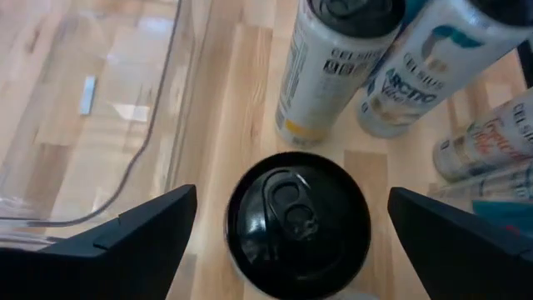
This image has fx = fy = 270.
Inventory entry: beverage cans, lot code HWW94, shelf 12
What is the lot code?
HWW94

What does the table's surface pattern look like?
It has a wood grain pattern of joined strips in lighter and darker tan.

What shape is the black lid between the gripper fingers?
It is round.

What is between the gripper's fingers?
A drink can with a black top

Tell me the up/down offset of the black-topped can at [297, 218] relative to the end effector's line of sight in the wrist image.
down 0.5 in

How far do the fingertips need to slide left or right to match up with the black-topped can at [297, 218]?
right 0.1 in

